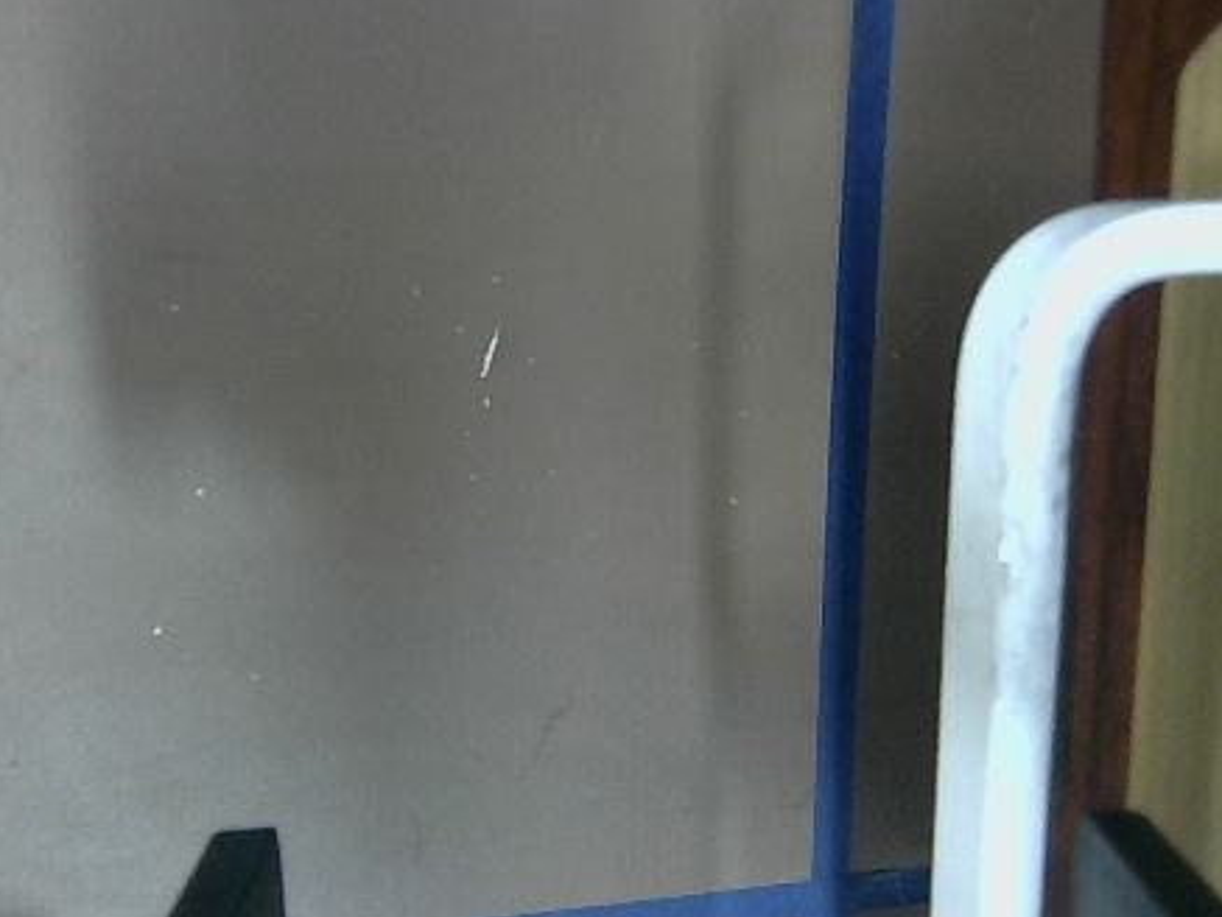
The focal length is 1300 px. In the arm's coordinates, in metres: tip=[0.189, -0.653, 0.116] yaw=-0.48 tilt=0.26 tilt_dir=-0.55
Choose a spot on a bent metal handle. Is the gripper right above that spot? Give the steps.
Bent metal handle: at (1002, 633)
Where the gripper would land: (480, 579)
Gap right in the image ≈ 0.040 m
Gap up in the image ≈ 0.027 m, ignoring height (the point only appears below the landing spot because of the viewpoint)
Image right, in the arm's axes = (cos(yaw), sin(yaw)) = (cos(-0.48), sin(-0.48)) = (0.887, -0.462)
Image up, in the arm's axes = (-sin(yaw), cos(yaw)) = (0.462, 0.887)
Move = gap right × image right + gap up × image up = 0.040 × (0.887, -0.462) + 0.027 × (0.462, 0.887) = (0.048, 0.005) m
Goal = tip + move = (0.189, -0.653) + (0.048, 0.005) = (0.237, -0.648) m
Distance to move = √(0.048² + 0.005²) = 0.048 m
Lined up (within 0.02 m)? 0.048 ≥ 0.02, so no
